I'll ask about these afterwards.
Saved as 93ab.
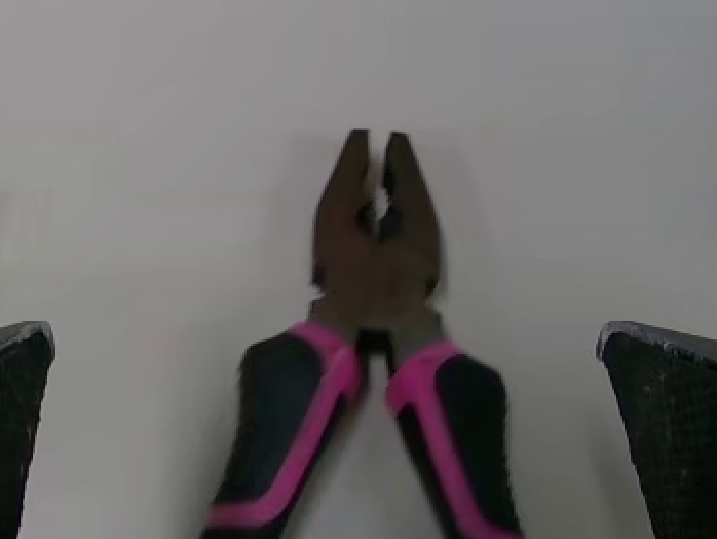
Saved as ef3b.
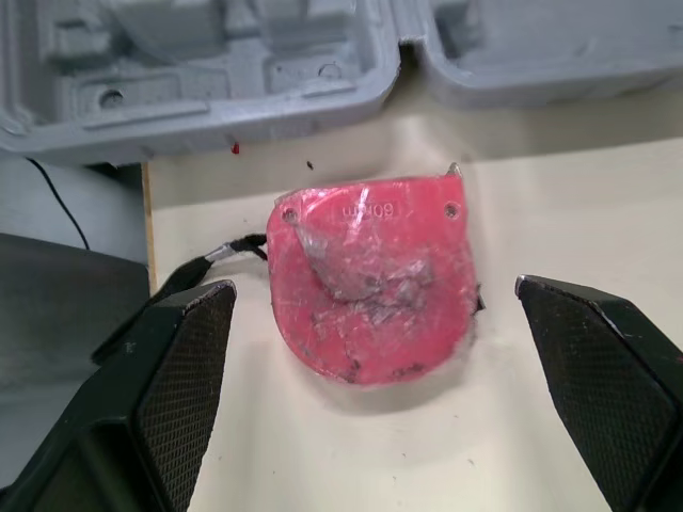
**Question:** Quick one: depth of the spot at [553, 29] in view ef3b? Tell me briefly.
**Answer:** 13.8 cm or so.

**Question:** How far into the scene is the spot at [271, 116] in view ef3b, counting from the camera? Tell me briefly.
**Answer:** Estimated at 11.8 cm.

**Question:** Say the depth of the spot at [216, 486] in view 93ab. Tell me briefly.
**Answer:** The spot at [216, 486] in view 93ab sits about 15.5 cm away.

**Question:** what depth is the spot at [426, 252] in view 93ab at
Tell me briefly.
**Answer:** Depth: 17.8 cm.

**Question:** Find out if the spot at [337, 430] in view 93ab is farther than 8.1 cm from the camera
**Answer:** Yes

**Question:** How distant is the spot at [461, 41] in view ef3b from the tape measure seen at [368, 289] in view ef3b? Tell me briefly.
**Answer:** It comes to 9.0 cm.

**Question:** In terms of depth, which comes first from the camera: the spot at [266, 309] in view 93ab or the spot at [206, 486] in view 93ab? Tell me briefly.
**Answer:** It's the spot at [206, 486] in view 93ab.

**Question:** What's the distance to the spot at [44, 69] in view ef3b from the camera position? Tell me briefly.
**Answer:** About 12.8 cm from the camera.

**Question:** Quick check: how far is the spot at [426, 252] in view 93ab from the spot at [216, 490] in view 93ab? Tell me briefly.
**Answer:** Close to 6.7 cm.

